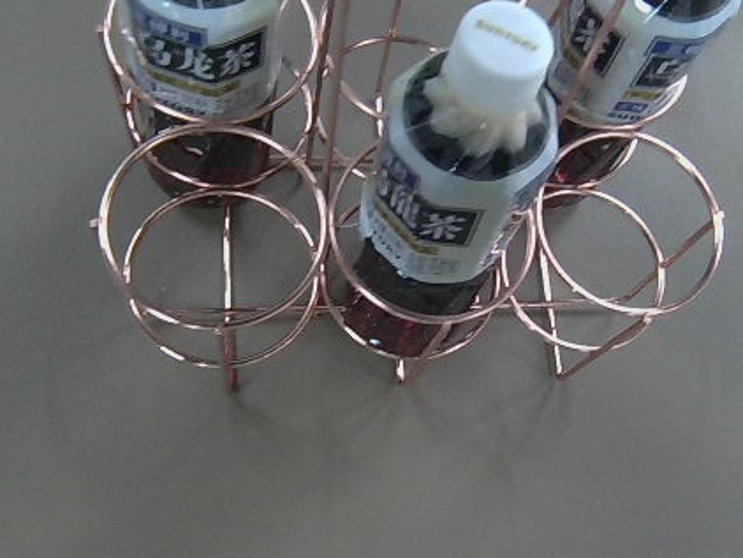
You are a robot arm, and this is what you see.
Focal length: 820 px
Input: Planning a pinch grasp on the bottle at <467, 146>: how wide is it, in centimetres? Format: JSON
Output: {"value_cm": 5.6}
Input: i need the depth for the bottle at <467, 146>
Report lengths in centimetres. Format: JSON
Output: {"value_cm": 26.1}
